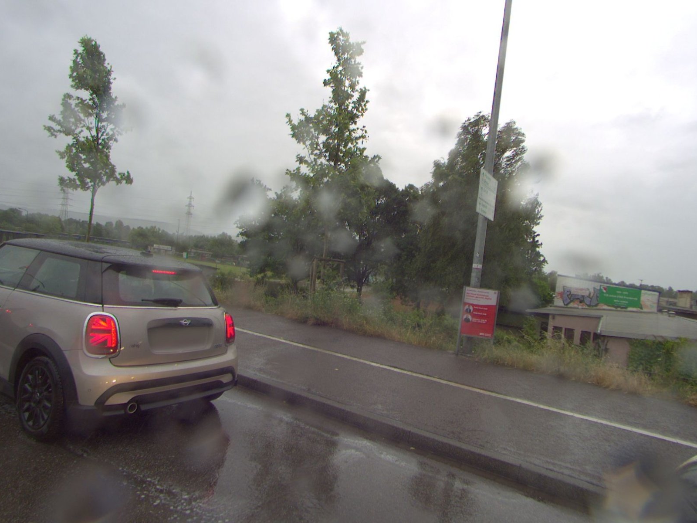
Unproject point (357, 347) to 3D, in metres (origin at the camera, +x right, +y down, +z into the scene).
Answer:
(0.17, 1.49, 7.72)

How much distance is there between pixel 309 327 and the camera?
916 cm

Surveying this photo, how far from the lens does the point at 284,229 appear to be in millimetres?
43119

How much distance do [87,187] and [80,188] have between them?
285mm

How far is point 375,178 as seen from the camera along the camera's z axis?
1035 cm

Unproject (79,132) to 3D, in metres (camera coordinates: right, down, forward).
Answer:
(-10.28, -4.76, 16.59)

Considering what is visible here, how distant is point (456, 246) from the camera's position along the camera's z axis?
32.5 metres

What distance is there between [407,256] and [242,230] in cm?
1689

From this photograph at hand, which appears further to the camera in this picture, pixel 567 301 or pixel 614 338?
pixel 567 301

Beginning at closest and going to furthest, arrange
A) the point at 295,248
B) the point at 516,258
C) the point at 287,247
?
1. the point at 516,258
2. the point at 287,247
3. the point at 295,248

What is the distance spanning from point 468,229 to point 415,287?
21.5 feet

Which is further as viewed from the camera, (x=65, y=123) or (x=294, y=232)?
(x=294, y=232)

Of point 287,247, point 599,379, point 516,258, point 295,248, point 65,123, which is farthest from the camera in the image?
point 295,248

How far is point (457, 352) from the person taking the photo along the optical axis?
793 cm

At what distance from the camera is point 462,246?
33269mm

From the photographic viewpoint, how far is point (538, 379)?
6892 mm

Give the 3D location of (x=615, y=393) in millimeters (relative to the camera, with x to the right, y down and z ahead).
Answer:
(4027, 1922, 6441)

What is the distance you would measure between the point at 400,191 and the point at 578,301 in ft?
87.3

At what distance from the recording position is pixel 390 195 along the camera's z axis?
141 ft

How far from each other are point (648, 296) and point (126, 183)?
51.8m

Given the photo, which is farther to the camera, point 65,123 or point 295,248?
point 295,248

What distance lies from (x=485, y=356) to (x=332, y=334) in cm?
302

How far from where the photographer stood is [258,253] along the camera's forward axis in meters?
42.5
